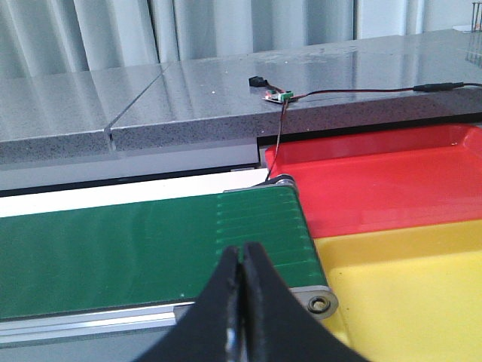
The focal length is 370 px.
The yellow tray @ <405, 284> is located 28.0 cm from the end effector's fingertips.
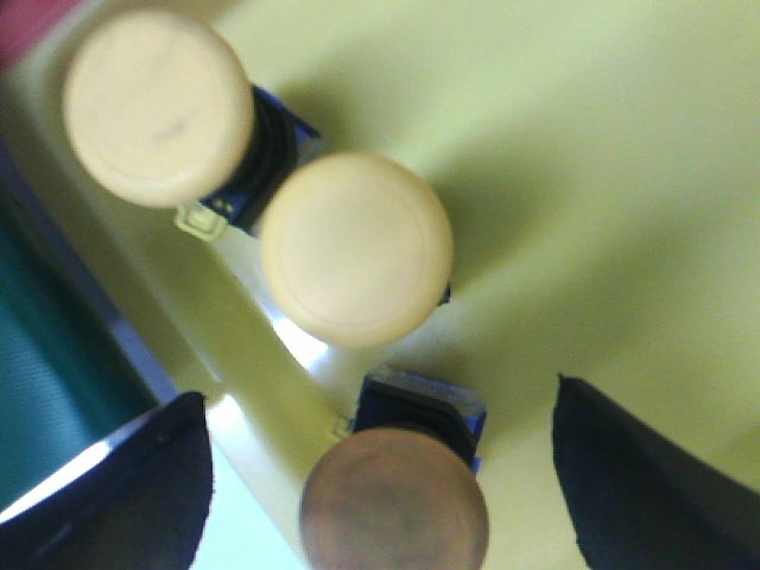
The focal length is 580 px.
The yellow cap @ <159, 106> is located 8.0 cm from the end effector's fingertips.
